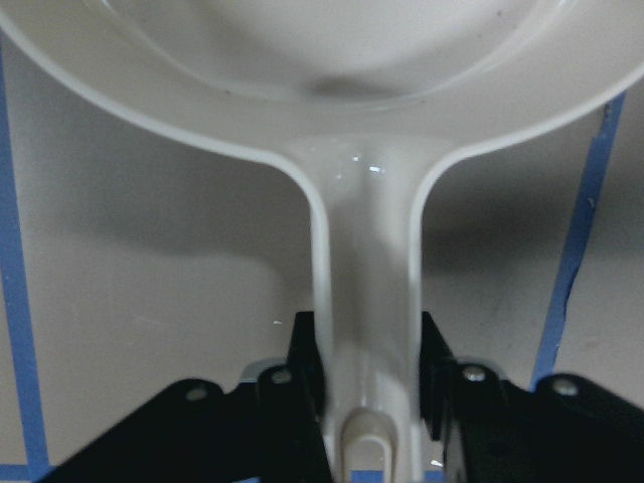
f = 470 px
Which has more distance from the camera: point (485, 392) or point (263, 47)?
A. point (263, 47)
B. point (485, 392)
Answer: A
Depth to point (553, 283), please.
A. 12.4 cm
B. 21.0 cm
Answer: B
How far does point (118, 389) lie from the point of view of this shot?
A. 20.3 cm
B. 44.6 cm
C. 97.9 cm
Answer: A
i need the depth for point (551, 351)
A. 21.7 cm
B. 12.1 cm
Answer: A
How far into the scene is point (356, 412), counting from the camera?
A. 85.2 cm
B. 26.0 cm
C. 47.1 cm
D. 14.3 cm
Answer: D
